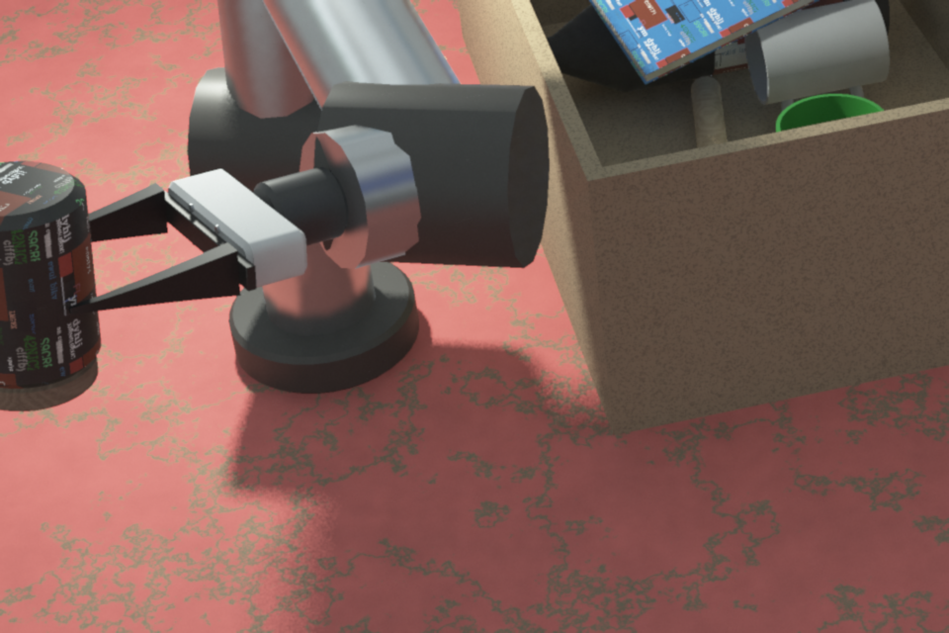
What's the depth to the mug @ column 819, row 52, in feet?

Roughly 6.4 ft

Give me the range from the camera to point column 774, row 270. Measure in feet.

Roughly 5.4 ft

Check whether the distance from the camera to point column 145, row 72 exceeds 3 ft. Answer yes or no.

Yes

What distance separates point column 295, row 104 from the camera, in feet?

Roughly 5.5 ft

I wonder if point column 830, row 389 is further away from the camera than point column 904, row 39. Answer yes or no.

No

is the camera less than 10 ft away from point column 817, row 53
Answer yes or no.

Yes

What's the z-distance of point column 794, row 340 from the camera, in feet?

Roughly 5.6 ft

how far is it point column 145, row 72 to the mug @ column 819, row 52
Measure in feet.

Roughly 2.1 ft

